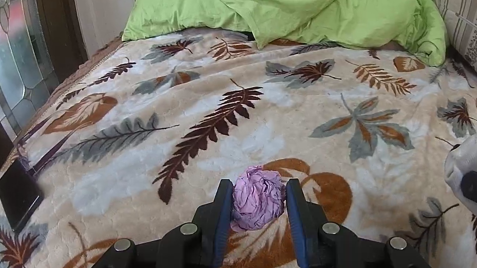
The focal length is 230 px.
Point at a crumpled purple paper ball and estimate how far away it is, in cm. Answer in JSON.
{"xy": [258, 199], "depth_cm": 10.5}
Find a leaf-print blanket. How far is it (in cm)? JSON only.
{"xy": [298, 110], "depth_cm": 32.6}
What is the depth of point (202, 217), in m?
0.088
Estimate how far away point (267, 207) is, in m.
0.104
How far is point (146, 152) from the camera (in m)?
0.247
